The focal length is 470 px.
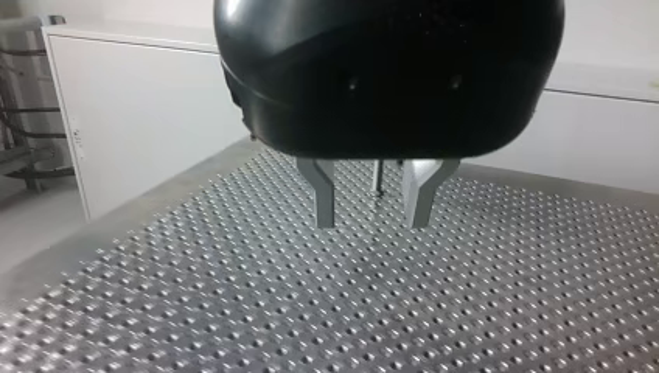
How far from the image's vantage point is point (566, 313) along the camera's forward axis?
15.59 inches

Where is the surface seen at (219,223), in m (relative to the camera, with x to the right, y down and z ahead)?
(-0.123, 0.023, 0.505)

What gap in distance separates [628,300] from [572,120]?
715mm

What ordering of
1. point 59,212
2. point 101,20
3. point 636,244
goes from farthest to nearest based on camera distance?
point 59,212 → point 101,20 → point 636,244

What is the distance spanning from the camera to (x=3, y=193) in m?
1.929

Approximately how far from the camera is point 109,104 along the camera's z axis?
4.960 ft

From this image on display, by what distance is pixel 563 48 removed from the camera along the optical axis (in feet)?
3.939

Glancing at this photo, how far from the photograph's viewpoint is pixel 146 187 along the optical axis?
63.71 inches

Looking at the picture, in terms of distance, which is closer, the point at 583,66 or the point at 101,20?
the point at 583,66

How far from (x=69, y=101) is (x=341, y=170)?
131.0 cm

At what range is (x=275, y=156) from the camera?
0.684 m

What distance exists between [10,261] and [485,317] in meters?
1.712

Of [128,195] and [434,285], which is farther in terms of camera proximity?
[128,195]

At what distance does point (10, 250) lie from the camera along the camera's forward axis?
1.643 meters

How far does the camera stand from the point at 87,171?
1683mm

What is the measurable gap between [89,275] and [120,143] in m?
1.284

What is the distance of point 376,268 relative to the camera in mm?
442

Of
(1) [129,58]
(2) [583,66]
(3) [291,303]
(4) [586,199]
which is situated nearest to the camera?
(3) [291,303]

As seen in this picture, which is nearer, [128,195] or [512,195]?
[512,195]

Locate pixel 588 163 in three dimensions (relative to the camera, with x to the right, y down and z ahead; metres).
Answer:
(0.560, -0.083, 1.048)

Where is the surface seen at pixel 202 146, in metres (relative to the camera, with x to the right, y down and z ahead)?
(-0.405, -0.167, 1.450)

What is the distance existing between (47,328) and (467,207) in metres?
0.437

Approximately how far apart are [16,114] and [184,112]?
3.157 feet
